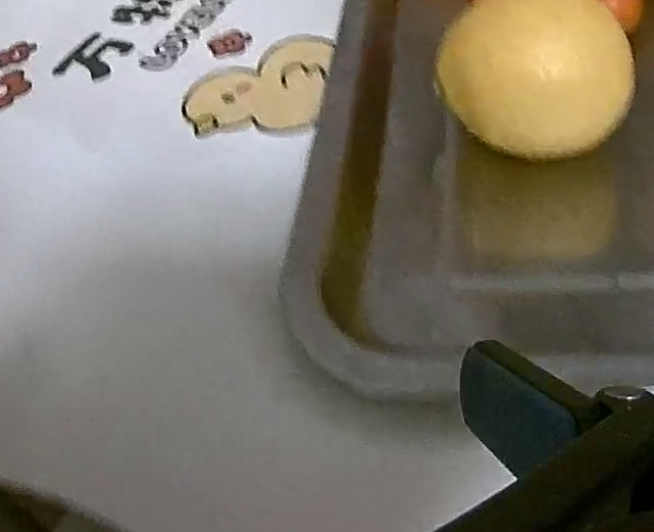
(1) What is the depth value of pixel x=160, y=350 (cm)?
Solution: about 22 centimeters
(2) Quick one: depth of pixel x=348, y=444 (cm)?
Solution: about 19 centimeters
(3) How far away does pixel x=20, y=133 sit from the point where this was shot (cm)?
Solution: about 29 centimeters
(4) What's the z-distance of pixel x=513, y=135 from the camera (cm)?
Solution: about 23 centimeters
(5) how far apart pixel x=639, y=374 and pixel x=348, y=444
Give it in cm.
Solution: about 8 centimeters
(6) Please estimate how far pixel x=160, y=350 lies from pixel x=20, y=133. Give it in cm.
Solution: about 14 centimeters
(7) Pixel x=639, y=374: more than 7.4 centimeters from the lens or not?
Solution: yes
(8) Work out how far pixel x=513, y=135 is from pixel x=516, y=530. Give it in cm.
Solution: about 18 centimeters
